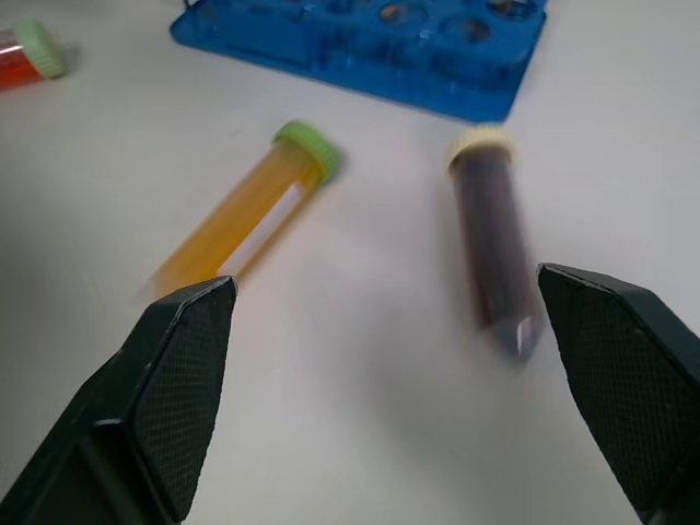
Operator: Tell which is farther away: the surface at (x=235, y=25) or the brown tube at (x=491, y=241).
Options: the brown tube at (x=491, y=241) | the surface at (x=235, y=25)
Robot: the surface at (x=235, y=25)
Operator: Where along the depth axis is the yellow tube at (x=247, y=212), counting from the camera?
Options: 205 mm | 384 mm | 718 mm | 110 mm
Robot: 205 mm
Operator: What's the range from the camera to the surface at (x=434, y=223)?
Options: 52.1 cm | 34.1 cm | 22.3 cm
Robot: 22.3 cm
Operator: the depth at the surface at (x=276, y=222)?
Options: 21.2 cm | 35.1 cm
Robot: 21.2 cm
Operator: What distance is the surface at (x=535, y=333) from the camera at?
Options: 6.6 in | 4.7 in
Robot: 6.6 in
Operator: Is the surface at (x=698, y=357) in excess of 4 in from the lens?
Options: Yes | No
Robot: No
